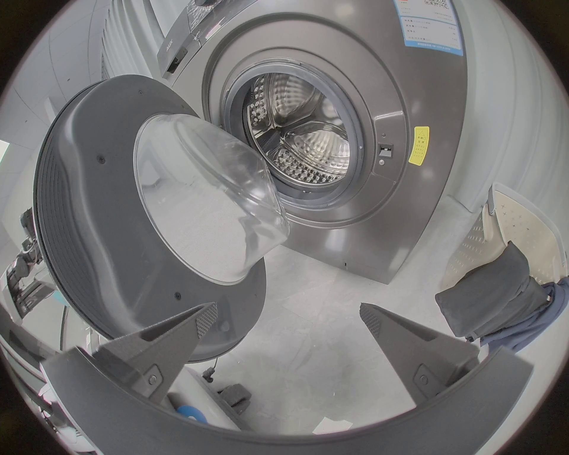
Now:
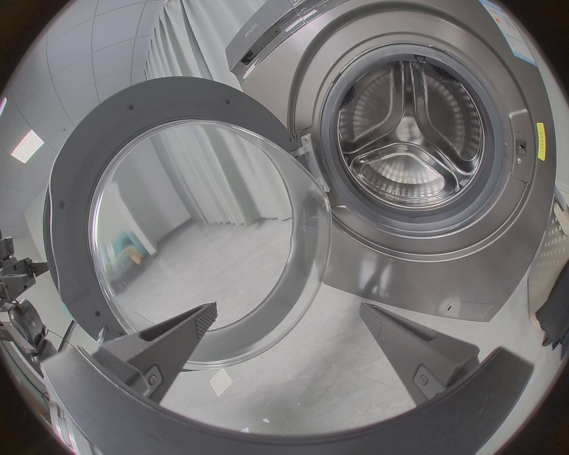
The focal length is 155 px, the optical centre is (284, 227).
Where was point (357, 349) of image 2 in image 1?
[279, 285]
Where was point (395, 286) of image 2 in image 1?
[301, 241]
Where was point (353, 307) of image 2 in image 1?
[281, 253]
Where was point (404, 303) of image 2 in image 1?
[312, 254]
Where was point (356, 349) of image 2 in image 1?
[278, 284]
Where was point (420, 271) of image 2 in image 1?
[310, 232]
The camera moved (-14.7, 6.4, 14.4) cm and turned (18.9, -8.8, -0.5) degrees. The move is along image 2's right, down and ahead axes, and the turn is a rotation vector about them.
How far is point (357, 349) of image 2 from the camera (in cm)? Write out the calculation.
In image 1: (279, 285)
Lens distortion: too large to triangulate
Estimated depth ≈ 34.2 cm
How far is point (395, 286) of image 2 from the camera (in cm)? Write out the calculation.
In image 1: (301, 241)
Lens distortion: too large to triangulate
Estimated depth ≈ 32.5 cm
